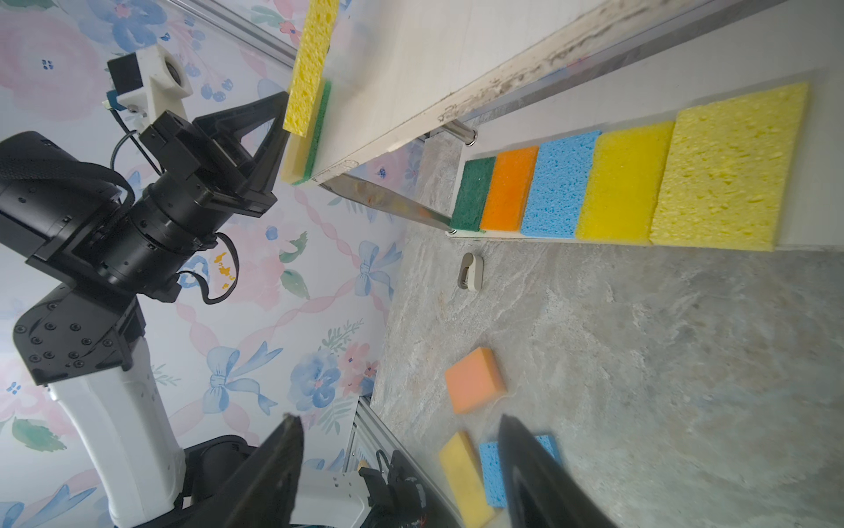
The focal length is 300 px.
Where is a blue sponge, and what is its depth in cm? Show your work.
Position in the image: (564, 160)
Edges: (533, 175), (585, 188)
Size in the image = √((585 - 533)² + (188 - 175)²) = 54 px
Physical size ≈ 7.0 cm
Distance = focal length × physical size / size in the image = 300 × 7.0 / 54 = 38.9 cm
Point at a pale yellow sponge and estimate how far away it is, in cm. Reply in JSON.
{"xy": [728, 163], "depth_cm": 25.0}
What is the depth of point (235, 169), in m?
0.24
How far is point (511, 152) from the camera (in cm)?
44.6
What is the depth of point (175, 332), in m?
0.60
